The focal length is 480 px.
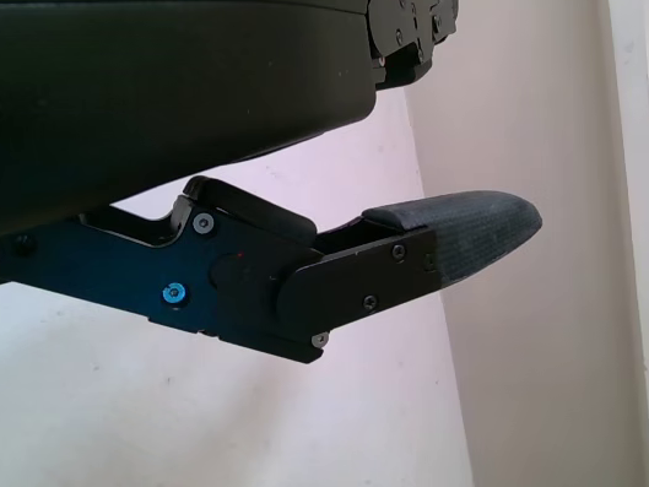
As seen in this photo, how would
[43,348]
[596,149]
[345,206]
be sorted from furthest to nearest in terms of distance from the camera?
1. [596,149]
2. [345,206]
3. [43,348]

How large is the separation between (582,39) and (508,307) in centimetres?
37.0

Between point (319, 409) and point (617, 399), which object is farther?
point (617, 399)

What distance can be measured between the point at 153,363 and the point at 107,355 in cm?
2.9

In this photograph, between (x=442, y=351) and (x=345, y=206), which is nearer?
(x=345, y=206)

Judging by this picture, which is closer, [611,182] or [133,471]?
[133,471]

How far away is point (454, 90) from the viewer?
0.629 meters

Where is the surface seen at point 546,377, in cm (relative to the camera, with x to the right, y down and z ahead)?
(33.2, 19.9, 71.8)

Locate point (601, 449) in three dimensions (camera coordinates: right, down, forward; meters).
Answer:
(0.418, 0.310, 0.725)

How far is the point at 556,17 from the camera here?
0.560 m

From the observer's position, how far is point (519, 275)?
681mm

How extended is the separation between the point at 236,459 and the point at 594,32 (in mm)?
593

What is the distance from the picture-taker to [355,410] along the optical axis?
44.1 centimetres

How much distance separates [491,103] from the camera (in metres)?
0.619

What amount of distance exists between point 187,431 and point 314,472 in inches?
5.78

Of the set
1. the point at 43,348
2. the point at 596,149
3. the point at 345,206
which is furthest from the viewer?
the point at 596,149

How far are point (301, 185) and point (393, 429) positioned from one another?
0.938 feet

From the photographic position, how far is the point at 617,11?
0.511m

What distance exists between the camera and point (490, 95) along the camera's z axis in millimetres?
616

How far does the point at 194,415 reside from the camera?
0.274 m

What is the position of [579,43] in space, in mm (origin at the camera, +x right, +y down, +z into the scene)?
(309, -242, 561)

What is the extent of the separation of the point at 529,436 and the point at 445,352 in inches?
8.35

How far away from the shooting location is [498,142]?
63.2cm
